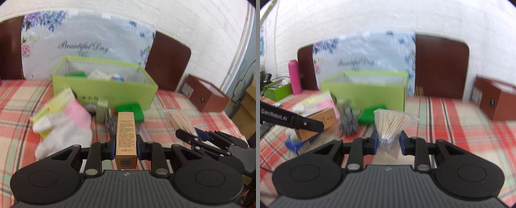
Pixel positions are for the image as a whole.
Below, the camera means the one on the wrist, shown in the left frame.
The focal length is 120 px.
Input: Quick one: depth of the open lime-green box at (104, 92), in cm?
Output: I'd estimate 28.6 centimetres.
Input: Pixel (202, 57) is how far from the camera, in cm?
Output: Somewhere near 49.2 centimetres.
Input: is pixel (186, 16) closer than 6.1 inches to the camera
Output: Nope.
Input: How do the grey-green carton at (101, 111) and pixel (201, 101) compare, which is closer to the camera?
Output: The grey-green carton at (101, 111) is closer to the camera.
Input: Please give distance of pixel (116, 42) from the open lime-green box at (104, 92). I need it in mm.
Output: About 194 millimetres, straight-line.
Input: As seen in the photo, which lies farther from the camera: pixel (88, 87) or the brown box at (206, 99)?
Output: The brown box at (206, 99) is the farther one.
